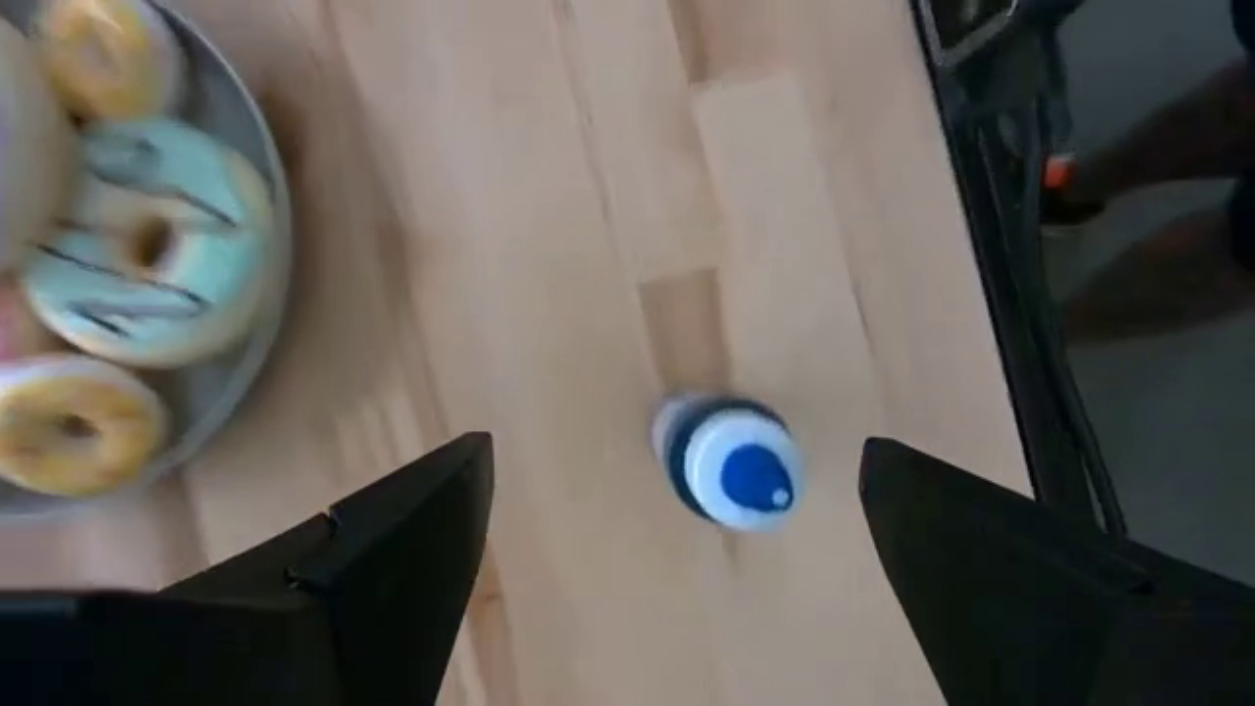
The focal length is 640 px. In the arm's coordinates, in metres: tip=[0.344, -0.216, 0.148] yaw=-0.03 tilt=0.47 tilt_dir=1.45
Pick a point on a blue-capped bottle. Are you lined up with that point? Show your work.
Blue-capped bottle: at (726, 448)
Going straight down, the gripper lands at: (646, 449)
Error right in the picture ≈ 0.014 m
Error up in the picture ≈ 0.002 m
Picture right, in the arm's axes = (cos(yaw), sin(yaw)) = (cos(-0.03), sin(-0.03)) = (1.000, -0.030)
Picture up, in the arm's axes = (-sin(yaw), cos(yaw)) = (0.030, 1.000)
Move = error right * picture right + error up * picture up = 0.014 * (1.000, -0.030) + 0.002 * (0.030, 1.000) = (0.014, 0.002) m
New position = tip + move = (0.344, -0.216) + (0.014, 0.002) = (0.358, -0.214) m
Distance to move = sqrt(0.014^2 + 0.002^2) = 0.014 m
Lined up (within 0.02 m)? 0.014 < 0.02, so yes
